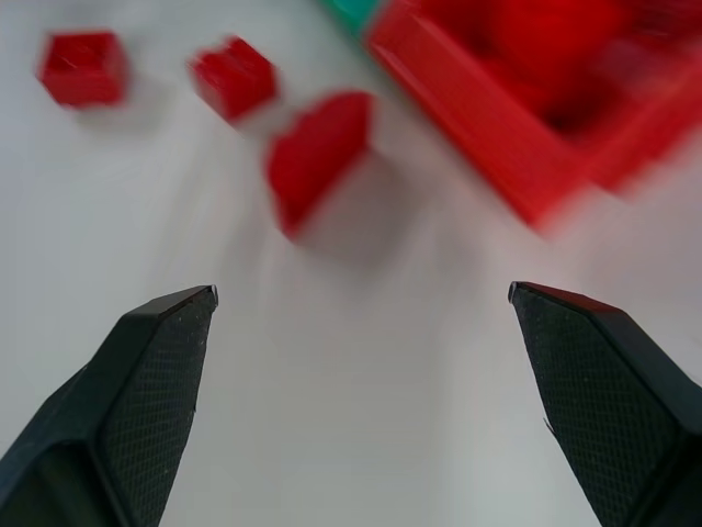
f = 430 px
The straight-line distance between the wedge at [316, 157] and pixel [121, 385] is 12.6 centimeters.
With pixel [582, 356] set to zero depth, pixel [91, 77] sits at 12.4 centimeters.
The camera sees the wedge at [316, 157] at a depth of 17.1 centimeters.
The camera sees pixel [114, 115] at a depth of 22.1 centimeters.
